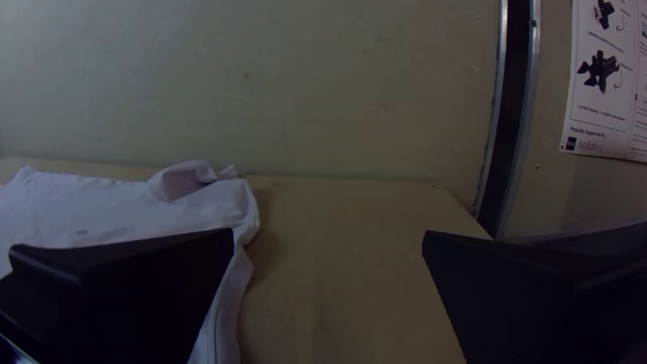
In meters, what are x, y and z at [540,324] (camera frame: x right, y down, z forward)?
(0.046, 0.032, 0.047)

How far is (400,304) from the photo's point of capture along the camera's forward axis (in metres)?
0.265

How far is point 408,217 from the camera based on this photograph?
0.434 meters

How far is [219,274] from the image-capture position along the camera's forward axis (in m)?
0.094

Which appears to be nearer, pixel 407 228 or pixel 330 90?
pixel 407 228

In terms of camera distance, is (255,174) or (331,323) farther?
(255,174)

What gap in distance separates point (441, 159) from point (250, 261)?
434 mm

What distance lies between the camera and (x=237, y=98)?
1.750 ft

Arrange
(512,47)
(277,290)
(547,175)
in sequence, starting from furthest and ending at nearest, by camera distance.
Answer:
1. (547,175)
2. (512,47)
3. (277,290)

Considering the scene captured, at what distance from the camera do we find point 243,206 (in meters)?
0.414

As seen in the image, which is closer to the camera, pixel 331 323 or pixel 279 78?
pixel 331 323

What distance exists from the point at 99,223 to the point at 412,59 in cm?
58.4

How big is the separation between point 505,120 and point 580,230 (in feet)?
1.608

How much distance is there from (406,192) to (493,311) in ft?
1.554

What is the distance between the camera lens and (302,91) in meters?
0.531

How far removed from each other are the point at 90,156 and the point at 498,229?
987 millimetres

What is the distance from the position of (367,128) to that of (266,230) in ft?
0.931

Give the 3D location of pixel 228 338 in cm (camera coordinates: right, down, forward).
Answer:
(-7.5, 12.5, 21.0)

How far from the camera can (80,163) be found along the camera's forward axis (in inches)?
20.91

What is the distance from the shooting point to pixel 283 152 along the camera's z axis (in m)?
0.568

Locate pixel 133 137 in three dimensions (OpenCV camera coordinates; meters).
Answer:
(-0.410, -0.089, 0.553)

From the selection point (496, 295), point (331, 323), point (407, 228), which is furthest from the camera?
point (407, 228)

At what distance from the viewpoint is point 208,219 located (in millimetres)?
383
